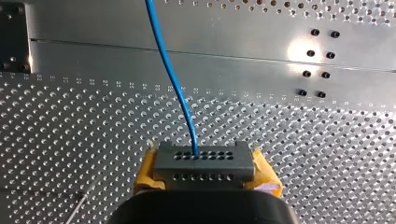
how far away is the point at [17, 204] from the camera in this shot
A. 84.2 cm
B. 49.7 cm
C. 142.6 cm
B
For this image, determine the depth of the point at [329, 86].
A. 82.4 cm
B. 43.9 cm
B
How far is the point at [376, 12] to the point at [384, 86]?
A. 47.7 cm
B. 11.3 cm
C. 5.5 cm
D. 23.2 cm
B
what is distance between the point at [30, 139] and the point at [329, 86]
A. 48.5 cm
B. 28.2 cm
A
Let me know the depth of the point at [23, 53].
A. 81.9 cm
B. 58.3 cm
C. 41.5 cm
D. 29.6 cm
C
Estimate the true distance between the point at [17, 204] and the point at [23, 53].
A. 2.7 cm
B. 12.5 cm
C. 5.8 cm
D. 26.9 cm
D
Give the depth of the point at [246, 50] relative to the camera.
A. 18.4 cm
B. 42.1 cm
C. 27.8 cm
B
